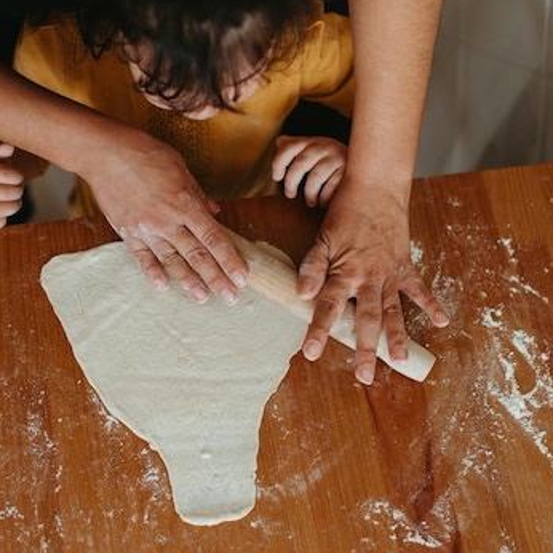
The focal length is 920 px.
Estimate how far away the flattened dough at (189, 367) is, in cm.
86.6
